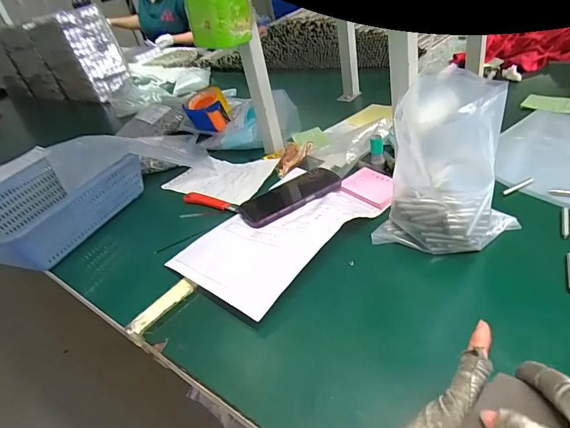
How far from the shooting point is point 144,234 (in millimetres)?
806

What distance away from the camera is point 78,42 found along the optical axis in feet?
5.265

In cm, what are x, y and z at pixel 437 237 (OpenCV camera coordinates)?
(19.2, 3.0, 47.8)

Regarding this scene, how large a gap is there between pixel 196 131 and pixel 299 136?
32.6 centimetres

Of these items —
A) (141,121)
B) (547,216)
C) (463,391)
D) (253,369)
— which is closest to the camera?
(463,391)

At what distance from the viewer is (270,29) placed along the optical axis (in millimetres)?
1377

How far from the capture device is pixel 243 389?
0.437 m

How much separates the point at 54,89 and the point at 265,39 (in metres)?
1.229

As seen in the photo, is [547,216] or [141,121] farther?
[141,121]

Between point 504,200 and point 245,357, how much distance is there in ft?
1.387

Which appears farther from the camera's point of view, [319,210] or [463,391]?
[319,210]

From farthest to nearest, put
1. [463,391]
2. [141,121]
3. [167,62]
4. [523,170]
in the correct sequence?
[167,62] > [141,121] > [523,170] > [463,391]

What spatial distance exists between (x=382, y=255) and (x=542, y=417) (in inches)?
11.58

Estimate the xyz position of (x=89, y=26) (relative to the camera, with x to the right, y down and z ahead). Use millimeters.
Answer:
(-790, -761, 1632)

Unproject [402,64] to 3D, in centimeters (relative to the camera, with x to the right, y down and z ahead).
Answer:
(16.4, -20.8, 53.1)

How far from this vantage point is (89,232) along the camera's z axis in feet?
2.376

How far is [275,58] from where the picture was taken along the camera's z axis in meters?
1.455

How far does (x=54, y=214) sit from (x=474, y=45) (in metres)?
0.846

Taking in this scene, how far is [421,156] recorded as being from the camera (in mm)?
473

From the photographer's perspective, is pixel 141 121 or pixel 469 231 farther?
pixel 141 121

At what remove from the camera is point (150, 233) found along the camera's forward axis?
2.674 feet

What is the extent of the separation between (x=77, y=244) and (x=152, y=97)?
38.24 inches

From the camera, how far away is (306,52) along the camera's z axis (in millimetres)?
1345
